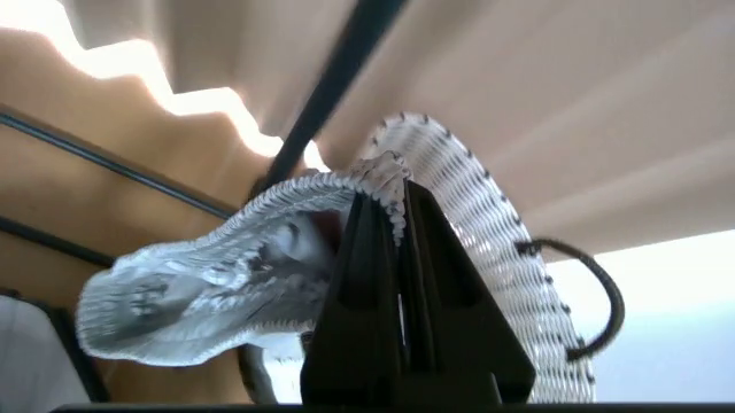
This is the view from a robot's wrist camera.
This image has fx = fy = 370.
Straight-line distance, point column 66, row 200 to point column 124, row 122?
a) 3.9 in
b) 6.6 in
b
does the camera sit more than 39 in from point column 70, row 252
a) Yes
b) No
b
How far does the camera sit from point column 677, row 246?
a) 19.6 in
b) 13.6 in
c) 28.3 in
c
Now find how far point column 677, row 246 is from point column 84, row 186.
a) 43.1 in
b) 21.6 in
a
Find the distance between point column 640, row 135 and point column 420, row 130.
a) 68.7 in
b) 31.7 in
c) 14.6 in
c
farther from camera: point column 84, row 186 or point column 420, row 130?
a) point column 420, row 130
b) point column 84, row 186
b
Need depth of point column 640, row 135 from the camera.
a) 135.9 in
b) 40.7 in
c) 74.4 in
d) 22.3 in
d
